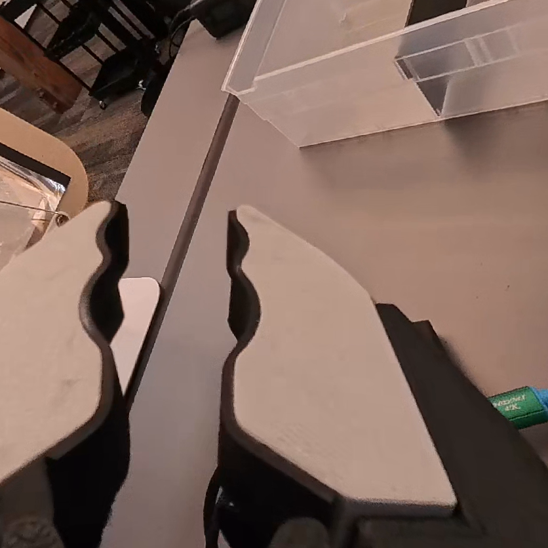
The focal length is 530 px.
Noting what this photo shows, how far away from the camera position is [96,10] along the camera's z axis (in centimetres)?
204.0

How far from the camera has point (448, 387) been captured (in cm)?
8.5

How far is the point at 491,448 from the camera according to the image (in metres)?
0.077

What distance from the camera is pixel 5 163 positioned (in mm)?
410

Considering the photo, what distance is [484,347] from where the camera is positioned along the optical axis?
335 mm

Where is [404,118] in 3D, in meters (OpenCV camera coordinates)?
(0.096, -0.124, 0.436)

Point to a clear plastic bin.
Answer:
(470,67)

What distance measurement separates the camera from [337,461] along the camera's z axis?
72 millimetres

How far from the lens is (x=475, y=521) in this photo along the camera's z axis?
0.223 feet

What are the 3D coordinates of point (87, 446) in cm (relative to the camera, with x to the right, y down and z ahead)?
(-2.5, 2.3, 6.8)

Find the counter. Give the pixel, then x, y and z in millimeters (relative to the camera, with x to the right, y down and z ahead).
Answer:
(505, 230), at (139, -29, 364)

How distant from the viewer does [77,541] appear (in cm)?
39.7
